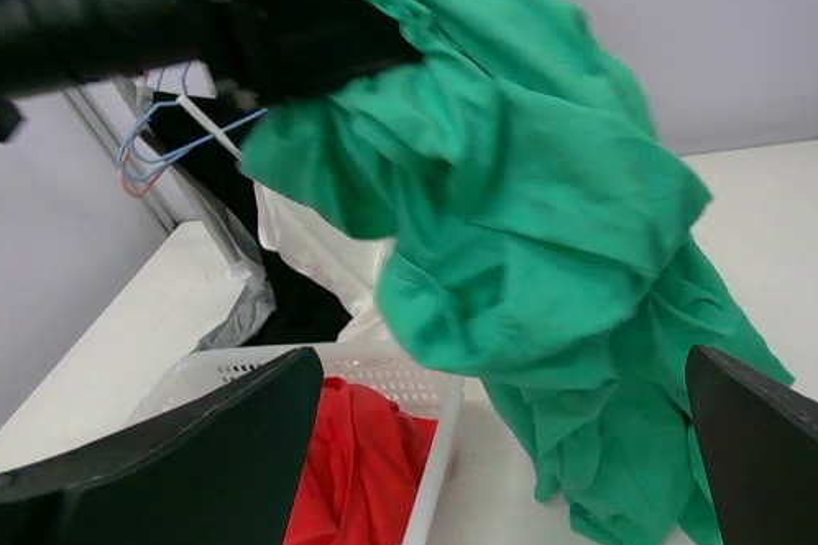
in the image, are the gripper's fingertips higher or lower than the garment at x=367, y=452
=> The gripper's fingertips are higher in the image.
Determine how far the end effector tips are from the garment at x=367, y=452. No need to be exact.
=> Around 416 mm to the garment at x=367, y=452.
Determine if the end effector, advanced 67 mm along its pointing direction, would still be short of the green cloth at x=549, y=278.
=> Yes.
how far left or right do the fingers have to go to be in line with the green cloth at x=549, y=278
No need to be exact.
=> Approximately 22 mm right.
